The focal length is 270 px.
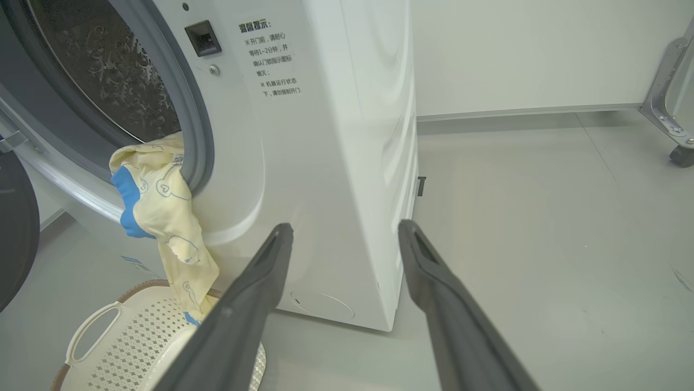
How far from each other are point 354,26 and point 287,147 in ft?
0.358

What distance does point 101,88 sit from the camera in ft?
1.303

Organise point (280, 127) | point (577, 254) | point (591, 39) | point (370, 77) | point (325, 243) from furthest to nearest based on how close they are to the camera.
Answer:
1. point (591, 39)
2. point (577, 254)
3. point (325, 243)
4. point (370, 77)
5. point (280, 127)

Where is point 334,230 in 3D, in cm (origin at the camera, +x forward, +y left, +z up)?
(27.8, 1.5, -3.8)

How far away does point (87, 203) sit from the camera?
0.415m

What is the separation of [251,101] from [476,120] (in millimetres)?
834

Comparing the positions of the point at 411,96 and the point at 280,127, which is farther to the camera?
the point at 411,96

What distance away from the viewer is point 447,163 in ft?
2.421

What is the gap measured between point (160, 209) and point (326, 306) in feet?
0.912

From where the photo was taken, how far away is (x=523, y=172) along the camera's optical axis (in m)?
0.656

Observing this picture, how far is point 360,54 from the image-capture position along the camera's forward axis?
0.738 ft

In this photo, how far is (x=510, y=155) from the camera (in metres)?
0.710

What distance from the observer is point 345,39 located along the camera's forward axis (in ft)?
0.629

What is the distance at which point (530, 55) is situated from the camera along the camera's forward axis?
2.007ft

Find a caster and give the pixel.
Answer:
[682,156]

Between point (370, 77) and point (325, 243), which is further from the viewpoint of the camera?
point (325, 243)

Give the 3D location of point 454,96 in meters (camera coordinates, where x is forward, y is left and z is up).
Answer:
(0.706, -0.286, 0.265)

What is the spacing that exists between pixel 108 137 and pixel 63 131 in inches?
2.13
